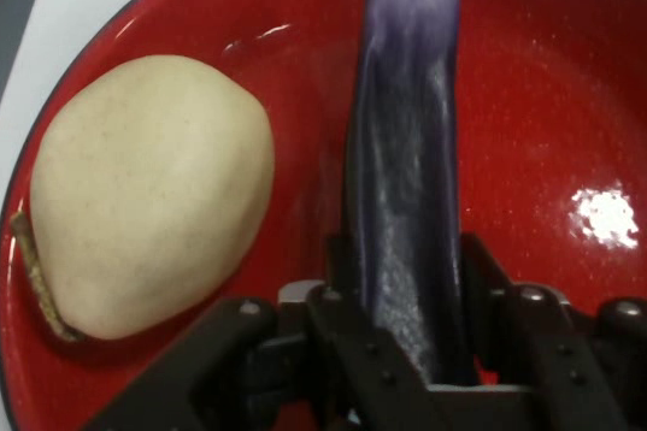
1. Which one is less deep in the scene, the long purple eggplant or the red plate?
The long purple eggplant.
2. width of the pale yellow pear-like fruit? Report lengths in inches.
3.3 inches.
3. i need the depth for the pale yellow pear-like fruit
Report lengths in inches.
8.0 inches.
